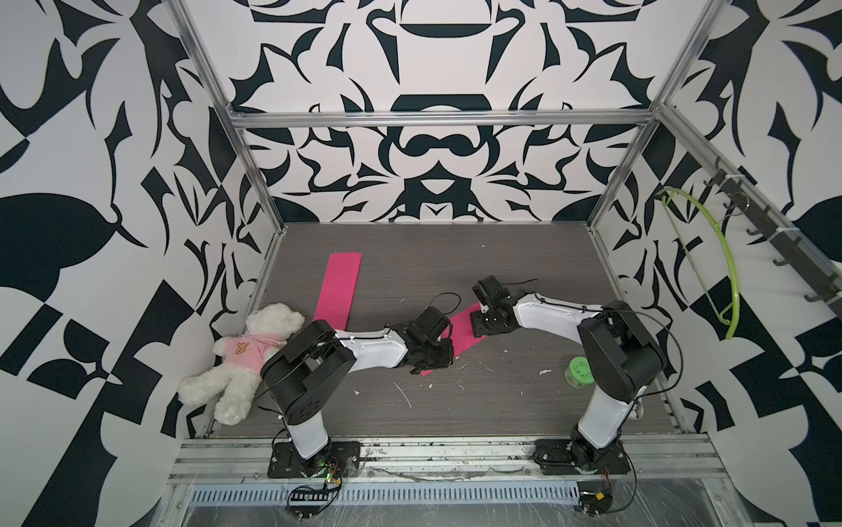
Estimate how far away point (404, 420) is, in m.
0.813
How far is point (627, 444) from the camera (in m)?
0.791
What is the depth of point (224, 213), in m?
0.952
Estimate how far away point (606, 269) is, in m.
1.155
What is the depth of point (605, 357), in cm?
48.6
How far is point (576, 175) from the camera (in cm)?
111.9
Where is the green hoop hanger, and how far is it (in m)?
(663, 193), 0.909 m
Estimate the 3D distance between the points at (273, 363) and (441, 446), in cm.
48.9
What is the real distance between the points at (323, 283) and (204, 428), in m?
0.476
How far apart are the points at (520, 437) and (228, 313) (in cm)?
85.6
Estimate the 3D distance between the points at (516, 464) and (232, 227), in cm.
99.1
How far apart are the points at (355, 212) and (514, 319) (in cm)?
75.4
